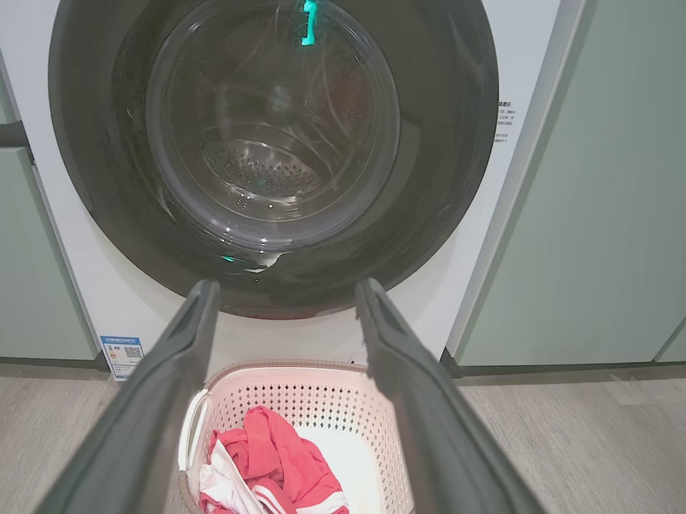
| distance camera to point (565, 115) | 447 millimeters |
| the washing machine door at (449, 143) depth estimate | 404 millimeters |
| farther object (point (375, 131) | point (527, 378)) | point (527, 378) |
| the dimpled drum at (263, 172) camera range | 462 millimeters |
| camera range to point (583, 84) | 428 millimeters |
